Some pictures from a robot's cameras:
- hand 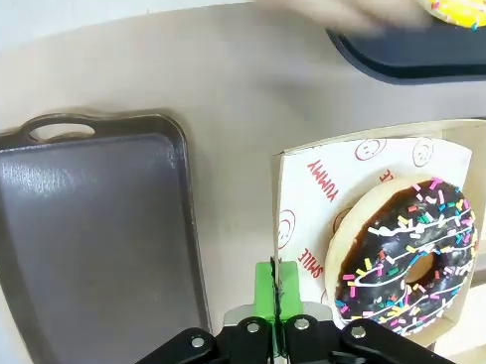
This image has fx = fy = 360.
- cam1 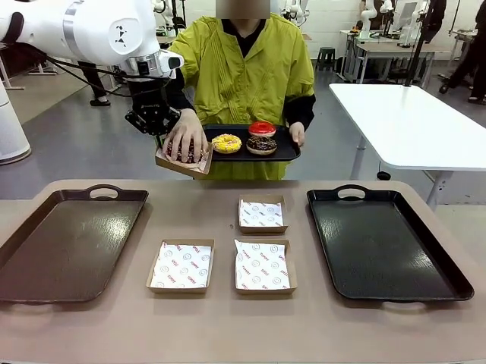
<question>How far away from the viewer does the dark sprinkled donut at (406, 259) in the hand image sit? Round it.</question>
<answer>15 centimeters</answer>
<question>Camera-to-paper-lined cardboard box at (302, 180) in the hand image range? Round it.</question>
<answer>14 centimeters</answer>
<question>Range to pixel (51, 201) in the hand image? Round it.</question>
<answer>38 centimeters</answer>
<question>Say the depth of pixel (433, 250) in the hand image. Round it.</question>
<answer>15 centimeters</answer>
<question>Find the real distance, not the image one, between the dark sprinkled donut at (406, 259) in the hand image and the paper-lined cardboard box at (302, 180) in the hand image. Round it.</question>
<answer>6 centimeters</answer>
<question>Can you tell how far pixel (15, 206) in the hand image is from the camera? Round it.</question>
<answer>39 centimeters</answer>
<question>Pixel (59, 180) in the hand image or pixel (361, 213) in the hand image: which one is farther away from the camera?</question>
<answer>Pixel (59, 180) in the hand image</answer>
